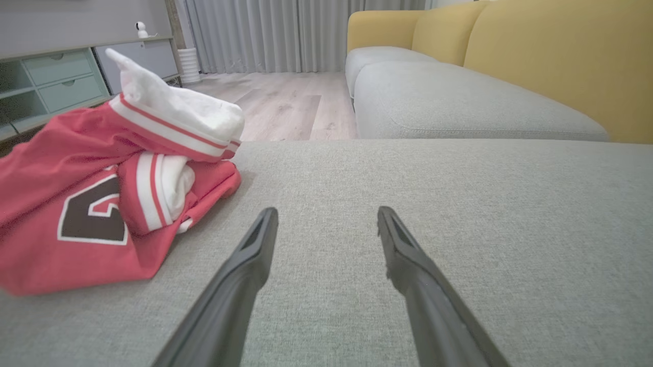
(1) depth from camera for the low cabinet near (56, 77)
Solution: About 52.7 inches.
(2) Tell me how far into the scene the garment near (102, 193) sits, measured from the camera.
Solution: About 7.0 inches from the camera.
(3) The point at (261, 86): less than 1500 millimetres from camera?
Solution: nope
